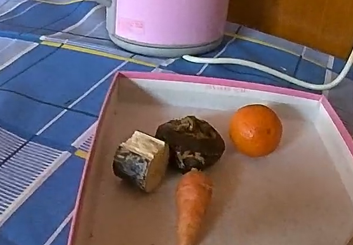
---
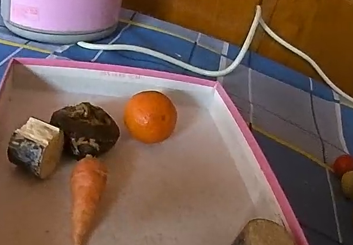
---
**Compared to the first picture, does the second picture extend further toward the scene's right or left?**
right

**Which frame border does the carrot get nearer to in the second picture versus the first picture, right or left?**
left

